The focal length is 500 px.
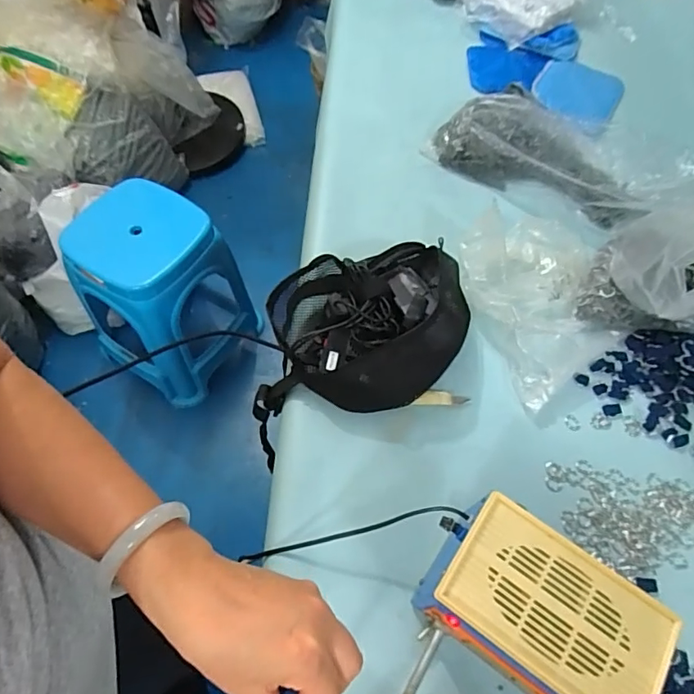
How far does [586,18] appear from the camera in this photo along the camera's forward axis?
1008 mm

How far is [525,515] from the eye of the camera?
0.448 meters

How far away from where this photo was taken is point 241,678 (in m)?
0.273

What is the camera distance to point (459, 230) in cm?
83.8

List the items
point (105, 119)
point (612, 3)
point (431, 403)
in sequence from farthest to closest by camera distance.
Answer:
point (105, 119)
point (612, 3)
point (431, 403)

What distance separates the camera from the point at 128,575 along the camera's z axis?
283 mm

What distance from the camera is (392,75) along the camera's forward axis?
0.965 meters

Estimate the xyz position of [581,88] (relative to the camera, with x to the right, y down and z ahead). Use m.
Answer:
(0.427, -0.470, 0.915)

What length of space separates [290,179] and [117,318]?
762mm

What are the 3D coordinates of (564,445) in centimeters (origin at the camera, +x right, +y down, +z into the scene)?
(26.4, 12.0, 60.7)

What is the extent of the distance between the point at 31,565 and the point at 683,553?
2.030 feet

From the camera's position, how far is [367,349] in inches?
22.64

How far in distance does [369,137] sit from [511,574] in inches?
28.69

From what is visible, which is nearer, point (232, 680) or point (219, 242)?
point (232, 680)

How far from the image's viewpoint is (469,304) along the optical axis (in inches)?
26.82

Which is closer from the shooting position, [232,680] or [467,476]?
[232,680]

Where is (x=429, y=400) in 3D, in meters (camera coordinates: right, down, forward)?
(0.102, 0.067, 0.621)

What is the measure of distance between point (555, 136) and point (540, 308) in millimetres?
295

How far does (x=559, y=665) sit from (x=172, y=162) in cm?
162.4

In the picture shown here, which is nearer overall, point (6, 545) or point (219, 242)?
point (6, 545)

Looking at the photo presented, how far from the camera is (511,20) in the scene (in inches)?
38.03

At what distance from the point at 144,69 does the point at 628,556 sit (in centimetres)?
159.7

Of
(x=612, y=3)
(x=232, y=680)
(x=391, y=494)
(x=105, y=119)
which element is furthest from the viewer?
(x=105, y=119)
